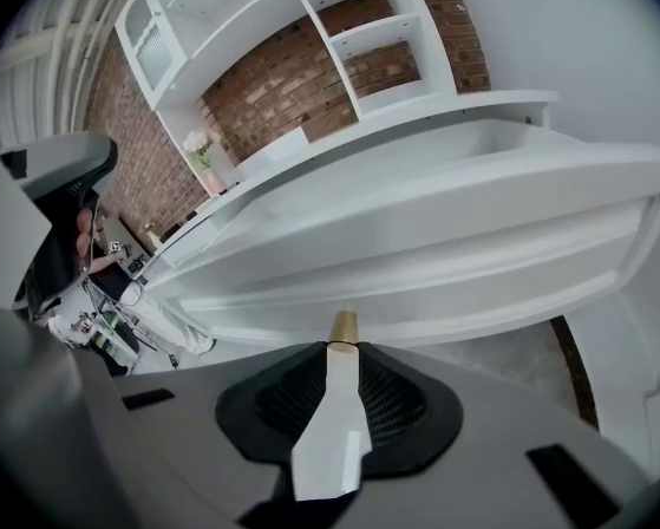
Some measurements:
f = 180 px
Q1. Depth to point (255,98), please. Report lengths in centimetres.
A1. 62.8 cm

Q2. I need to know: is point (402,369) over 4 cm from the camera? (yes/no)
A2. yes

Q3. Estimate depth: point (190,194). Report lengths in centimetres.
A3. 110.4 cm

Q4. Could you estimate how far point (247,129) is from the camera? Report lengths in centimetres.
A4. 74.4 cm

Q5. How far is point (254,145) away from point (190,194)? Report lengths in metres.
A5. 0.718 m

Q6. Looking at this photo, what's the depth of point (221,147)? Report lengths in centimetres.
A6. 74.9 cm

